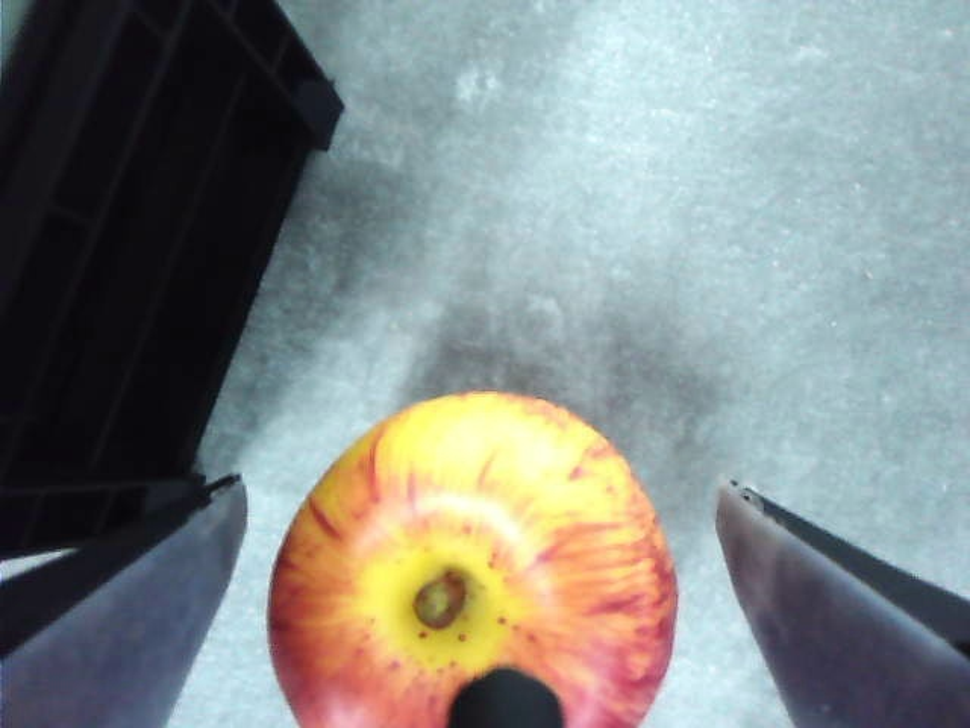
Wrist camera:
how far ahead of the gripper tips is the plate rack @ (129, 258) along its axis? roughly 1.5 cm
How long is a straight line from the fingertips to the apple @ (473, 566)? roughly 3.0 cm
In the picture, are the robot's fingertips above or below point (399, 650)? above
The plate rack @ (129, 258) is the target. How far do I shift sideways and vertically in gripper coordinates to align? 7.0 cm left, then 4.3 cm up
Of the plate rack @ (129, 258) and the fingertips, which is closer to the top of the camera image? the plate rack @ (129, 258)
